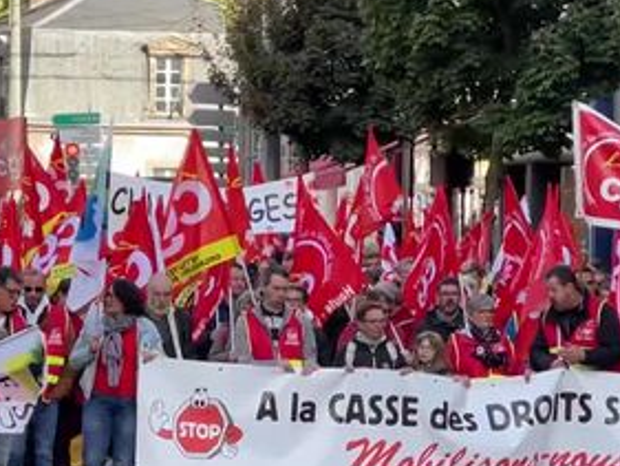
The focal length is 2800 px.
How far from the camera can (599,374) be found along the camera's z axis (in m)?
17.4

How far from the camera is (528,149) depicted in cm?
3201

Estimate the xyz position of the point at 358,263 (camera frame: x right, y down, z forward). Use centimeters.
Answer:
(40, 25, 2301)

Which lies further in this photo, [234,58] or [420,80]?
[234,58]

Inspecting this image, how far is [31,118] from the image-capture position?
260 feet

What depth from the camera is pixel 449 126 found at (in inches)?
1351

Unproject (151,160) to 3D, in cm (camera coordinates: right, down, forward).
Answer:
(-441, -202, 7765)

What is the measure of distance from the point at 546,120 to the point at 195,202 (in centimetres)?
1229

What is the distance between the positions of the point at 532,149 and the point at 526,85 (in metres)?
1.22

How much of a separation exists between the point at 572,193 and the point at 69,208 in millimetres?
18047

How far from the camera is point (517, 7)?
103 feet

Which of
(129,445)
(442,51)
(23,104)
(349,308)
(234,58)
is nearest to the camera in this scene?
(129,445)

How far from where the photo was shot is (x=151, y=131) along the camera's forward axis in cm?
7870

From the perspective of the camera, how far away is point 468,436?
1742 centimetres

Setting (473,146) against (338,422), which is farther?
(473,146)

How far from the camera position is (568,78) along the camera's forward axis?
30992mm

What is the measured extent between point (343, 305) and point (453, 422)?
4.12 metres

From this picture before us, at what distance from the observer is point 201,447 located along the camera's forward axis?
17.5 metres

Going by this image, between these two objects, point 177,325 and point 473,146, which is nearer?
point 177,325

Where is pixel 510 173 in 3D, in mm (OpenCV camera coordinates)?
(3173, -942, 44327)

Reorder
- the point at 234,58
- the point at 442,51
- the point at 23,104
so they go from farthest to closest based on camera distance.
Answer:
the point at 23,104
the point at 234,58
the point at 442,51

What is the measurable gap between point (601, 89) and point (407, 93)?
2.54 m

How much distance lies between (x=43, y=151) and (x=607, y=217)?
2284 inches
